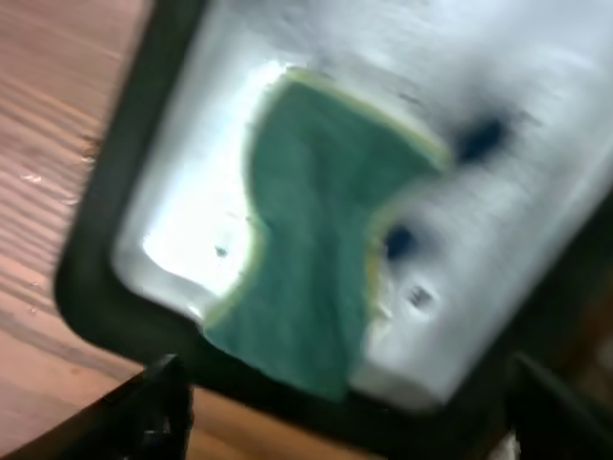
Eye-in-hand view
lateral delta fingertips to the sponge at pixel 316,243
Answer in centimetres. 1.1 centimetres to the left.
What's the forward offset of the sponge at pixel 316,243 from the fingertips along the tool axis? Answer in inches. 2.6 inches.
